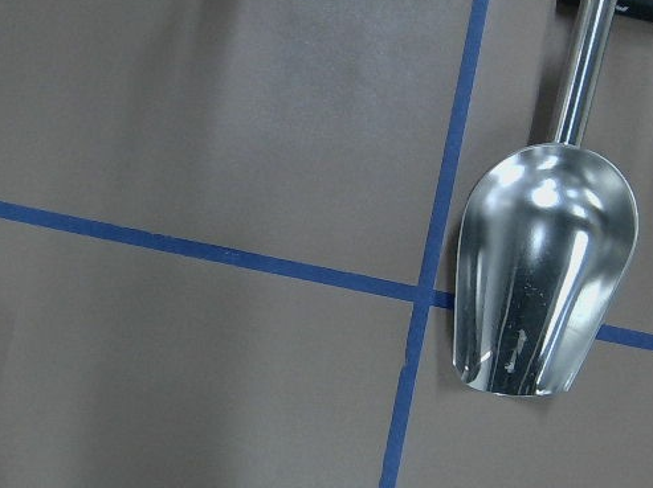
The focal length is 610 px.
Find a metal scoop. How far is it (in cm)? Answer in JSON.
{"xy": [549, 230], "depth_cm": 33.8}
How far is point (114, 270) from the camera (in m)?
0.372
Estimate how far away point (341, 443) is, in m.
0.369
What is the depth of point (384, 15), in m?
0.386
